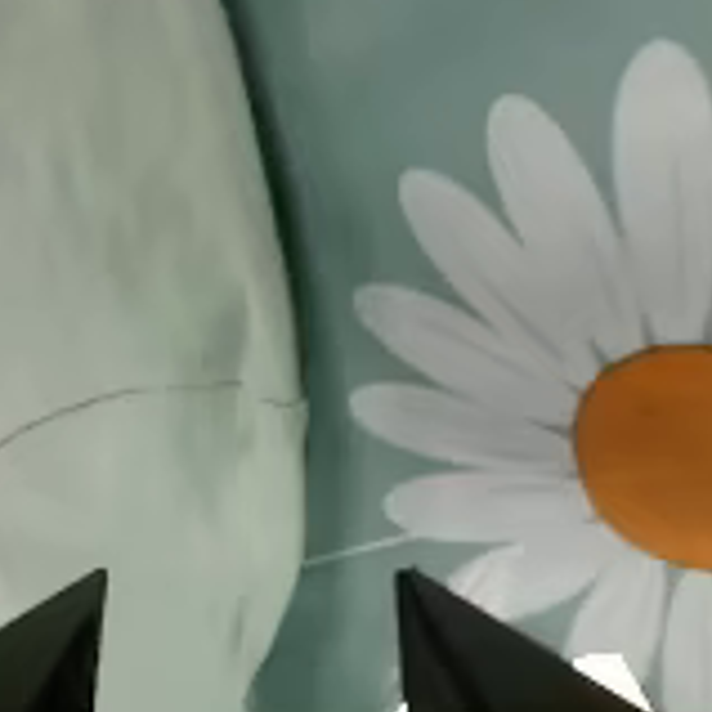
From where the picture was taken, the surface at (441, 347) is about seventeen centimetres away.
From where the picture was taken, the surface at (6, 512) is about twenty-six centimetres away.
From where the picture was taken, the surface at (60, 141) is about twenty centimetres away.
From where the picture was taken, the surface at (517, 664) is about fifteen centimetres away.
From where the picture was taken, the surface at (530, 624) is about nineteen centimetres away.
